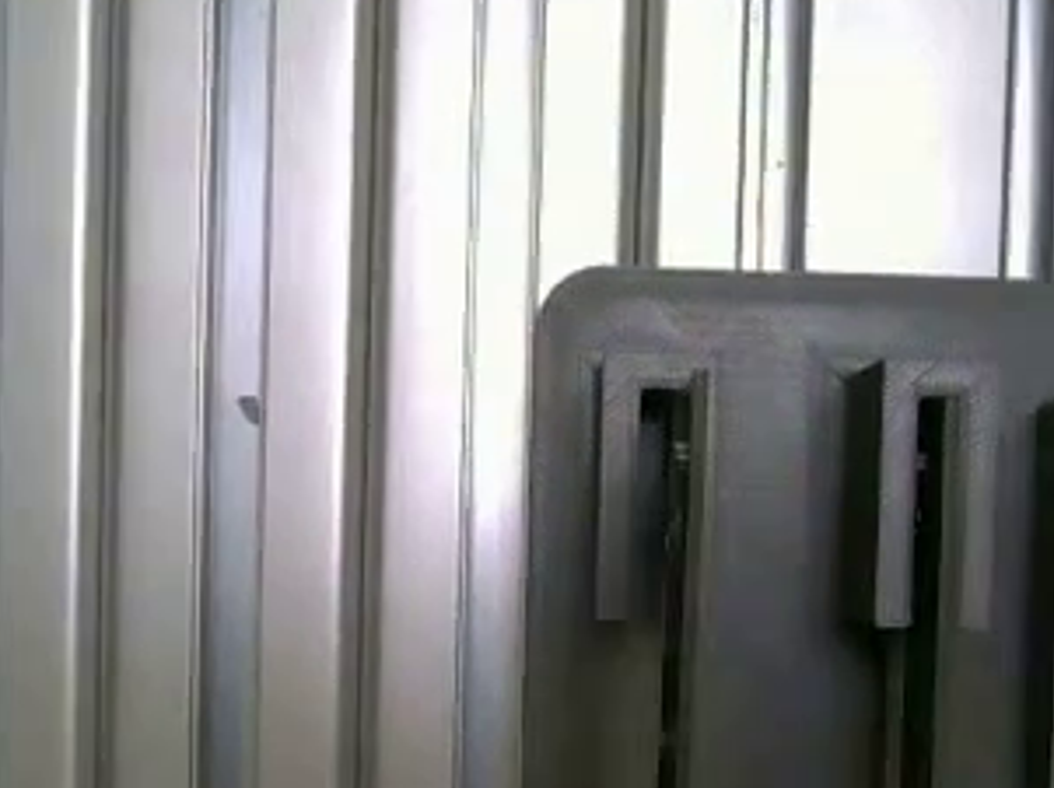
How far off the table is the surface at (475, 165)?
Approximately 0.0 cm.

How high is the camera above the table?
Approximately 20.9 cm.

